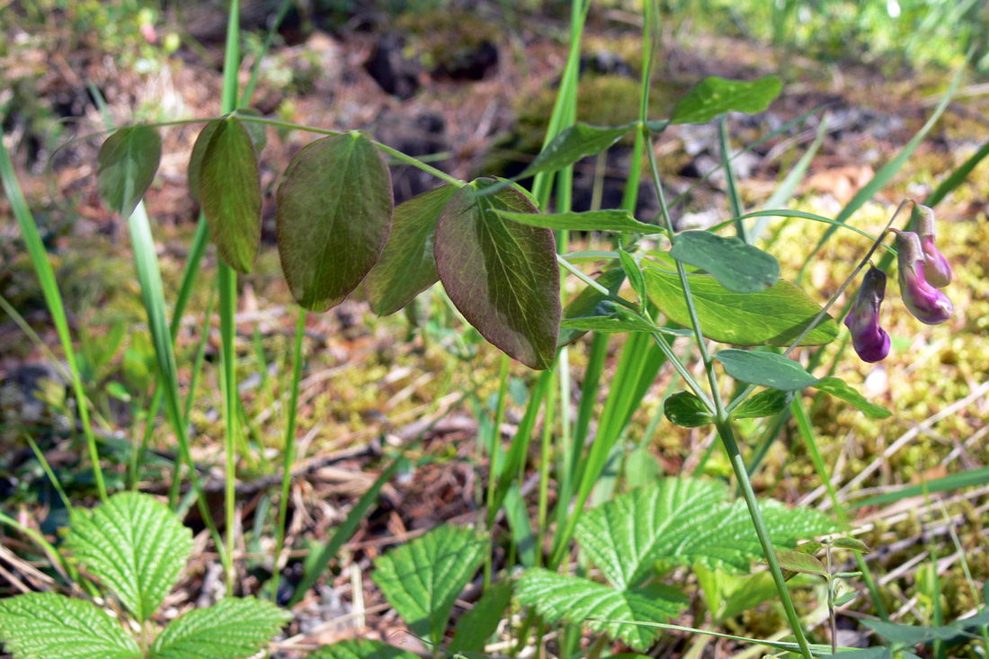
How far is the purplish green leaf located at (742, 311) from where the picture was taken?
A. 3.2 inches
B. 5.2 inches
B

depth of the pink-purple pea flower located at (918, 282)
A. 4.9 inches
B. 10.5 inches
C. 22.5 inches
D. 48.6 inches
A

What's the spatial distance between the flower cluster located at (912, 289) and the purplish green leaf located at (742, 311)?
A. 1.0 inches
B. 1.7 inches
A

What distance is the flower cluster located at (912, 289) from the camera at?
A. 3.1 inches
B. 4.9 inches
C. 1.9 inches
B

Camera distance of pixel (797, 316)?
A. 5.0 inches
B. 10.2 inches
A

